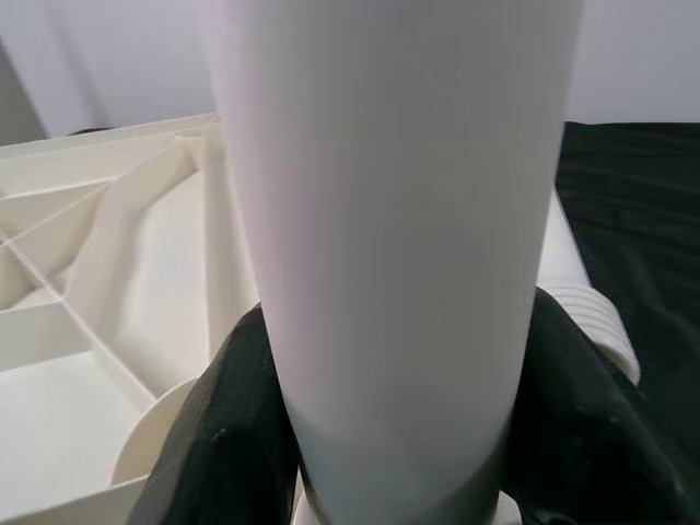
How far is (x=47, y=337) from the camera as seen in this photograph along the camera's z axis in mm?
211

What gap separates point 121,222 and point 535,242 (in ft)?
1.06

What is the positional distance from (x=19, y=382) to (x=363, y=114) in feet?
0.76

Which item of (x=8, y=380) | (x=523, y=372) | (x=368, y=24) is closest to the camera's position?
(x=368, y=24)

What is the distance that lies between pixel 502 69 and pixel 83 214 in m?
0.33

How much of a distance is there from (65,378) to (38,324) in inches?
1.28

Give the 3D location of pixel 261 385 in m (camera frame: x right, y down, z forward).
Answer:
(-0.012, 0.017, 0.059)

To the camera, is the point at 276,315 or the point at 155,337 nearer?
the point at 276,315

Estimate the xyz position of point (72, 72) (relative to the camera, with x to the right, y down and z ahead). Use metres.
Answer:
(-0.379, -0.250, 0.602)

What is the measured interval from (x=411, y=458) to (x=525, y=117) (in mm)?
43

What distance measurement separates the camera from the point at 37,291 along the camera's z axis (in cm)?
25.1

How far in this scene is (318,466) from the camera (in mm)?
62

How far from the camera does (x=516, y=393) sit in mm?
61

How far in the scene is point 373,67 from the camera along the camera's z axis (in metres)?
0.04

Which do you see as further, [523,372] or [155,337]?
[155,337]

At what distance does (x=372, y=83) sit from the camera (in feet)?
0.14

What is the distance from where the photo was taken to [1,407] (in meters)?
0.19

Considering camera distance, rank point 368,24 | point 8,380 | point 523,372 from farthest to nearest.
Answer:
point 8,380 → point 523,372 → point 368,24

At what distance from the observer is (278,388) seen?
61mm

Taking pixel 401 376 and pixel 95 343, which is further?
pixel 95 343

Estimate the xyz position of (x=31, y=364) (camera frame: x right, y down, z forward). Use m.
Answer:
(-0.152, 0.052, 0.210)

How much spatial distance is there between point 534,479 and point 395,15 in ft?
0.20

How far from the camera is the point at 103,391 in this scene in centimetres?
19.1
